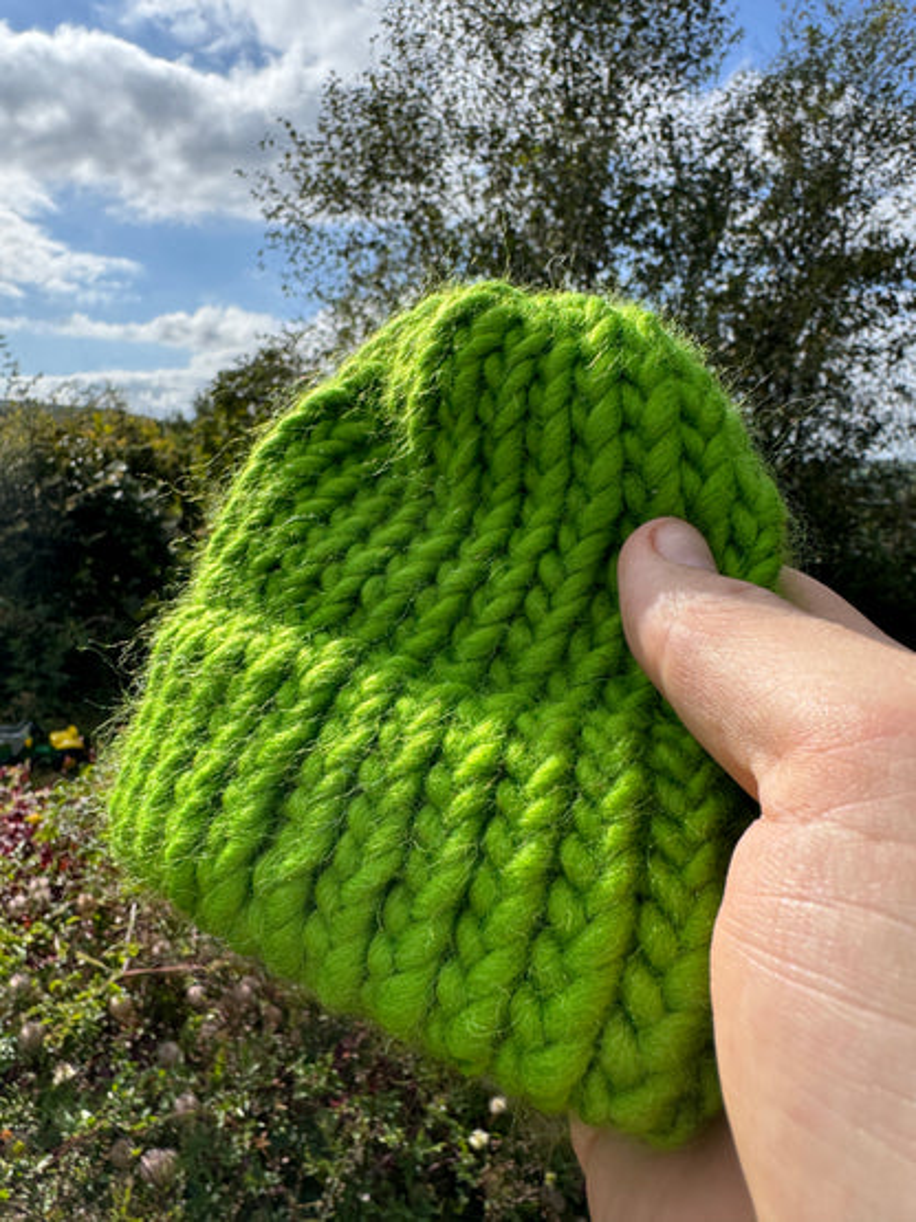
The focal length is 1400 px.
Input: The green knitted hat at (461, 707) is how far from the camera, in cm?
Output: 21.1 centimetres
